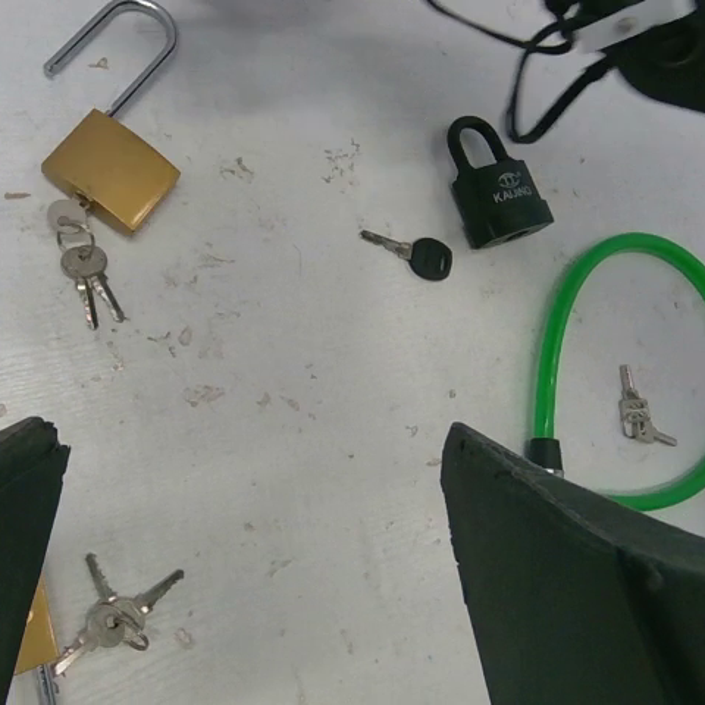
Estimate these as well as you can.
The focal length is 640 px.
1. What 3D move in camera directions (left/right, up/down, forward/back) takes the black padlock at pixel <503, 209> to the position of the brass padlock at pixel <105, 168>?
23.2 cm to the left / 0.3 cm up / 7.4 cm back
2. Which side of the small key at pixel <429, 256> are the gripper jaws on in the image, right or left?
left
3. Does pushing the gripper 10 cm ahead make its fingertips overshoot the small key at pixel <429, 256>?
no
